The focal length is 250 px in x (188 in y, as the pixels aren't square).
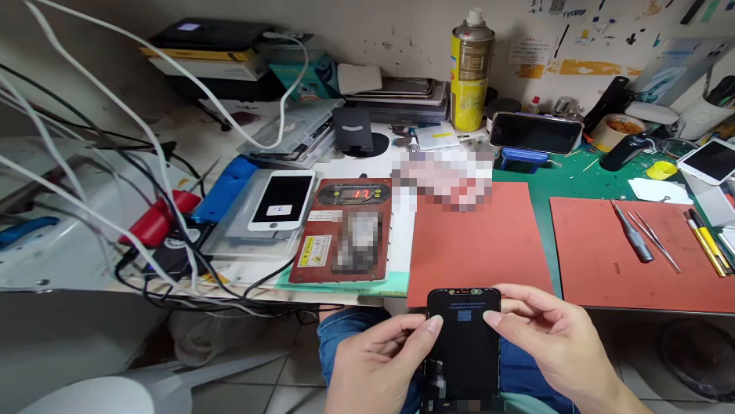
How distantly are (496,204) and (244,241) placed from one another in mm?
369

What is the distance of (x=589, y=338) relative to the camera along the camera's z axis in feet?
0.49

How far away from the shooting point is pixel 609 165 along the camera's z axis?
341mm

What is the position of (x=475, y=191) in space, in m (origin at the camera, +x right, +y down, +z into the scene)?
(0.171, -0.035, 0.382)

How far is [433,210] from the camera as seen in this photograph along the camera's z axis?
1.304ft

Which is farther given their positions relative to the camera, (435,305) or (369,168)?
(369,168)

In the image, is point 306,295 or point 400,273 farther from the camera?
point 306,295

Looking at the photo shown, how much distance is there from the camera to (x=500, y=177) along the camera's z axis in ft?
1.27

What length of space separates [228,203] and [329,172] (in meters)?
0.15

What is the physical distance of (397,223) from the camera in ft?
1.31

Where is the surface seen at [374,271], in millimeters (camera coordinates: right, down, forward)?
(9, 101, 308)

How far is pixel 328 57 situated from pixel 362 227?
0.44 metres

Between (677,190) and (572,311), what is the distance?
409 millimetres

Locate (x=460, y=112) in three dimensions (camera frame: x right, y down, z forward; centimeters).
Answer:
(16.9, -23.8, 45.0)

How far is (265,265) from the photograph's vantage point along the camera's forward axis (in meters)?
0.42

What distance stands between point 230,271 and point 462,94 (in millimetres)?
497

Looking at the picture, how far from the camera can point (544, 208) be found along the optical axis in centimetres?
33.6

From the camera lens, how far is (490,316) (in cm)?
20.4

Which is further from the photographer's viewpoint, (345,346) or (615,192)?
(615,192)

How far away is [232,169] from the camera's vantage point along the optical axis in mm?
490

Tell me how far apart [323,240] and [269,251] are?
0.11m
